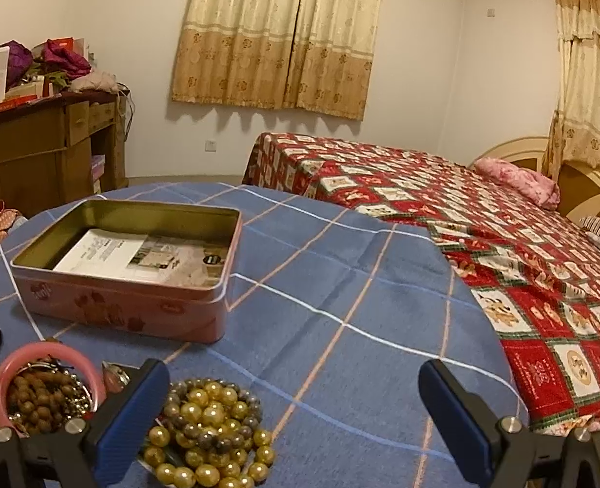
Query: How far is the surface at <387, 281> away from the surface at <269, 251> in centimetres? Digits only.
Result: 13.8
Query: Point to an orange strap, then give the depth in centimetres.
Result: not in frame
